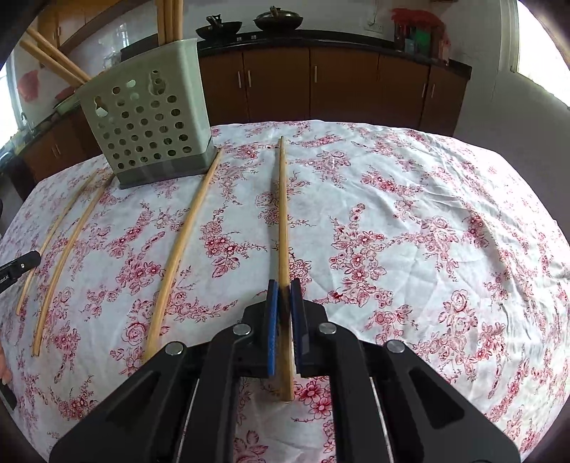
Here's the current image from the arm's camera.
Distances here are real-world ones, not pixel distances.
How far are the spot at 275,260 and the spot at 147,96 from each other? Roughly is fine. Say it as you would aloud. Nineteen centimetres.
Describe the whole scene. A table covered with a white cloth with a red floral pattern holds several thin wooden sticks and a pale green container with holes in its sides. The dark jaws of a gripper reach in from the bottom of the view. Behind the table are brown cabinets with a dark countertop and some pans on it.
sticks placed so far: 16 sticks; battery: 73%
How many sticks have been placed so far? 16 sticks
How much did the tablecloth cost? I can't tell the price of the tablecloth from a photo.
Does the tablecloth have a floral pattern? Yes, it does.
